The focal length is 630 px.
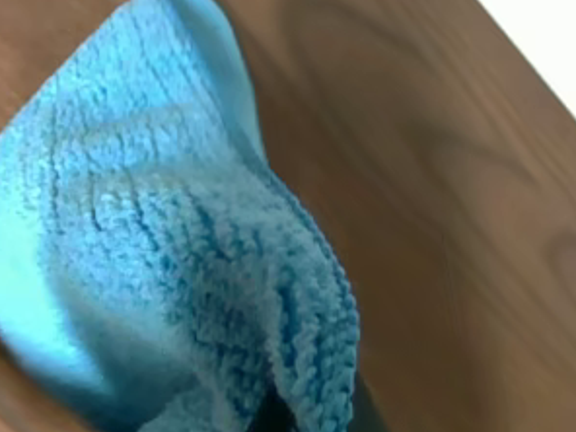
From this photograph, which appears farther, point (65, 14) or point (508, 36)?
point (508, 36)

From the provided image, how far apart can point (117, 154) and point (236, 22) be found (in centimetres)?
17.3

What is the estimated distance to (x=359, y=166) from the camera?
34.5cm

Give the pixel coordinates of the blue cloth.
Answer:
(152, 300)

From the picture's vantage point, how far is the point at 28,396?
0.261 meters

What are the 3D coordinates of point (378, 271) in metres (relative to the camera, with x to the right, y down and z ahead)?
(0.050, 0.030, 0.349)

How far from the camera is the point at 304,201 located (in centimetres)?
32.8

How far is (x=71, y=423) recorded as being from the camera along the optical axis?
0.268m

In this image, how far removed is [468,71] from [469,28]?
0.029 meters

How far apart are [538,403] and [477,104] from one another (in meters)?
0.197

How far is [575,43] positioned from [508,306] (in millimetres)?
184

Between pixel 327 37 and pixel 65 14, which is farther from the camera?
pixel 327 37

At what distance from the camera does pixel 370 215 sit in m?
0.348

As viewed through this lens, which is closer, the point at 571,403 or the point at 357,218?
the point at 357,218

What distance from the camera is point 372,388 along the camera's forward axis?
0.343m

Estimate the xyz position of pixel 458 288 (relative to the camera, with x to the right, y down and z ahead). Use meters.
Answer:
(0.102, 0.043, 0.377)

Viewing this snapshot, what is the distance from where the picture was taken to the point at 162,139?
162mm

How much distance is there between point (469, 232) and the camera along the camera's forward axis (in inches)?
15.15
